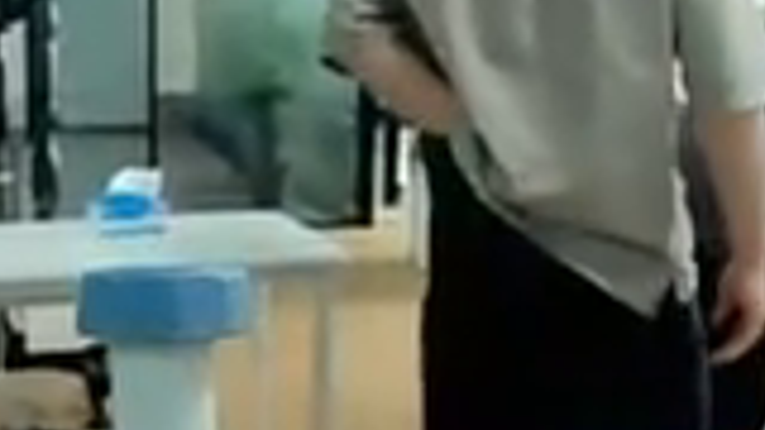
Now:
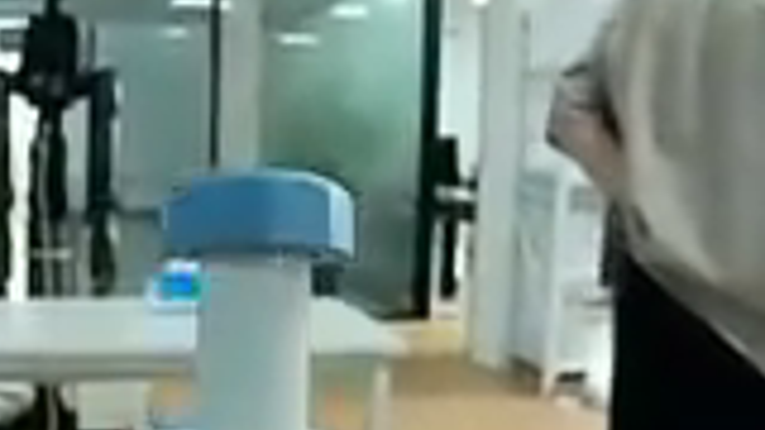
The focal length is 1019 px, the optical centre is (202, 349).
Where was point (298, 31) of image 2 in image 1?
out of view
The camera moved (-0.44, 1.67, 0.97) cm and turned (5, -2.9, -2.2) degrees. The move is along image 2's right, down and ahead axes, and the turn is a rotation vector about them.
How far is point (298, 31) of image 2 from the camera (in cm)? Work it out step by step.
Match in image 1: out of view, so can't triangulate
Depth by eye ~ 564.4 cm
